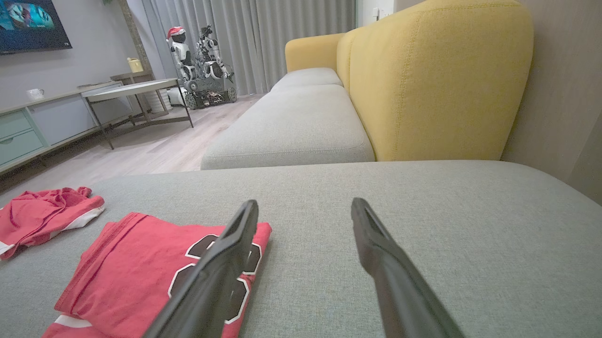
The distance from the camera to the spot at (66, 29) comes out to 85.2 in.
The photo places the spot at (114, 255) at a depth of 10.2 in.
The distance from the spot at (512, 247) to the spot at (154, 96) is 142.2 in.
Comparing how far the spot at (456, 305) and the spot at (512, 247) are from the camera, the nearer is the spot at (456, 305).
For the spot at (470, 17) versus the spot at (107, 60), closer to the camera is the spot at (470, 17).
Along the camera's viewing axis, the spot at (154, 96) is 114.7 in out.
